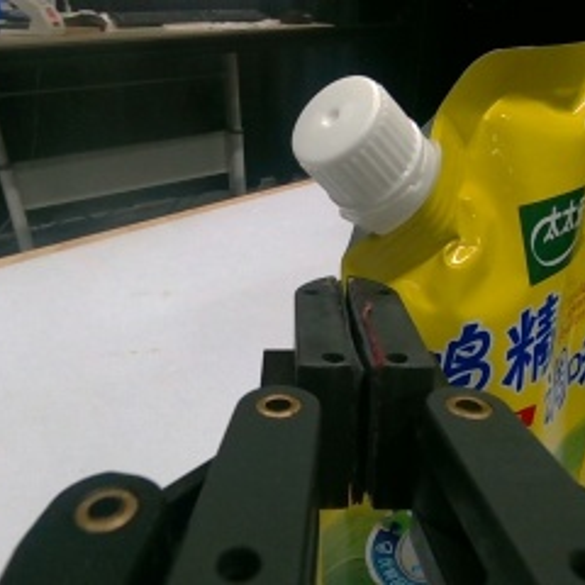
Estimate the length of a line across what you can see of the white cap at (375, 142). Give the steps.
Real size: about 2.0 cm
Edge pixels: (327, 189), (405, 115)
Size in pixels = sqrt((405 - 327)^2 + (189 - 115)^2) = 108 px
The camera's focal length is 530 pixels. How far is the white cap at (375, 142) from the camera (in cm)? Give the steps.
Distance from the camera = focal length * real size / size in pixels = 530 * 2.0 / 108 = 9.8 cm
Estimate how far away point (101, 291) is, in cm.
40.9
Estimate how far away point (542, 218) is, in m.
0.119
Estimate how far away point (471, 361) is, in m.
0.122
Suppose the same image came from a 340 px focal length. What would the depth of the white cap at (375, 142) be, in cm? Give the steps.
Distance from the camera = focal length * real size / size in pixels = 340 * 2.0 / 108 = 6.3 cm
